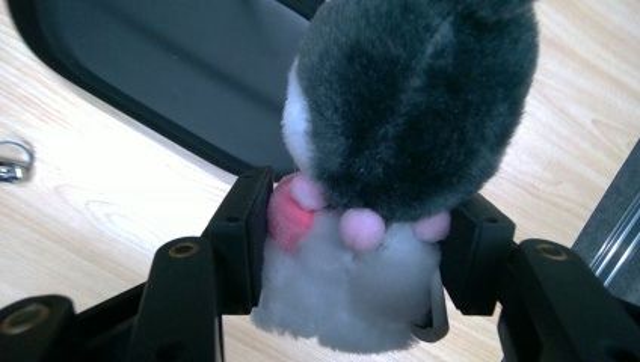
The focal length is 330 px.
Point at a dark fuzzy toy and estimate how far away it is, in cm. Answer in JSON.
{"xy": [417, 67], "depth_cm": 6.3}
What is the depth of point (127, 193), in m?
0.287
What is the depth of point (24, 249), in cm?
28.9
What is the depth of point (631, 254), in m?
0.742
